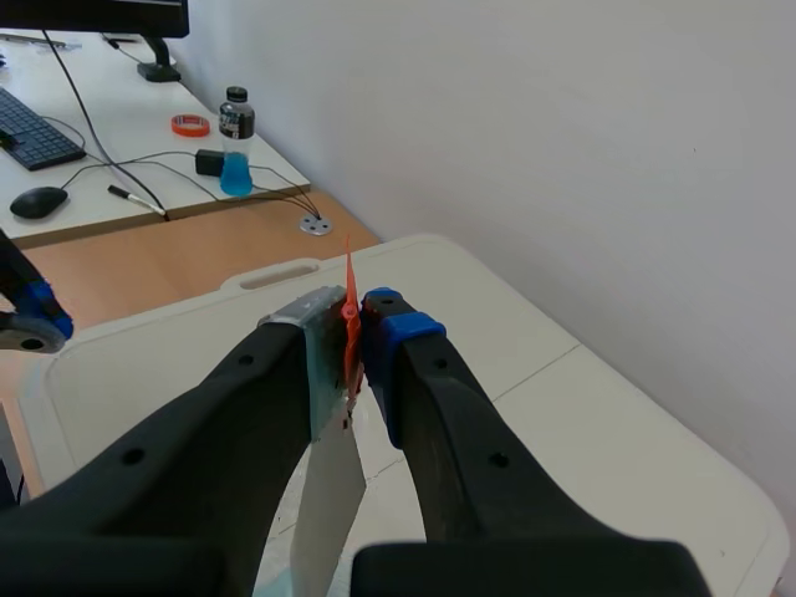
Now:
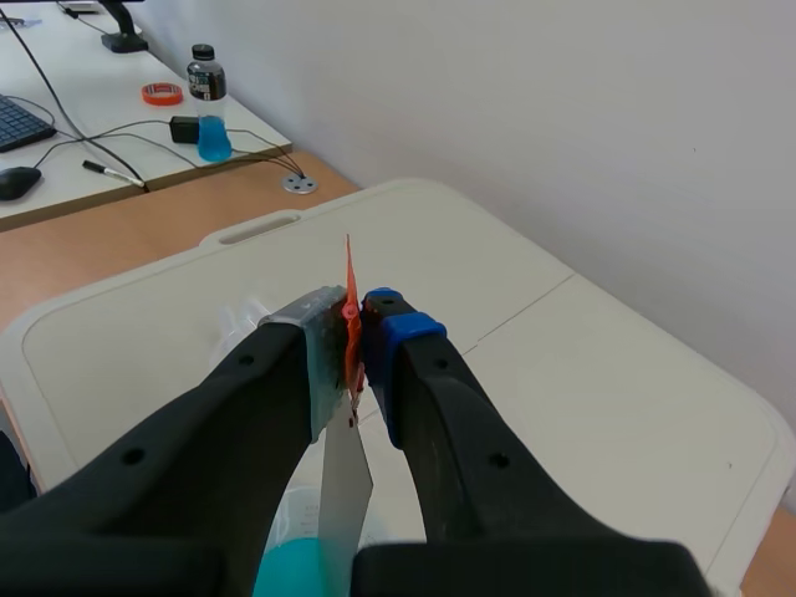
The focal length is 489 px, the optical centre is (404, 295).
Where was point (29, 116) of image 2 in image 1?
[62, 137]
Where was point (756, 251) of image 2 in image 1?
[755, 338]
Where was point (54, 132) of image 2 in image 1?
[83, 155]
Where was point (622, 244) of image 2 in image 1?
[625, 316]
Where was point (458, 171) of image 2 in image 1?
[471, 229]
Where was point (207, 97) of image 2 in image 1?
[235, 136]
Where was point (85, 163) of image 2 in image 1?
[110, 187]
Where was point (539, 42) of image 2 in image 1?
[558, 121]
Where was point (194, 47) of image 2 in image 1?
[229, 89]
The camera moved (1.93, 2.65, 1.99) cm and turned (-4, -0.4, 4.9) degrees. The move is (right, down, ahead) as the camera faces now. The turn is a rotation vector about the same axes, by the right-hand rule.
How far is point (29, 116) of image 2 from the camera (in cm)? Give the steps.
In image 1: (62, 137)
Lens distortion: too large to triangulate
Depth ≈ 102.4 cm
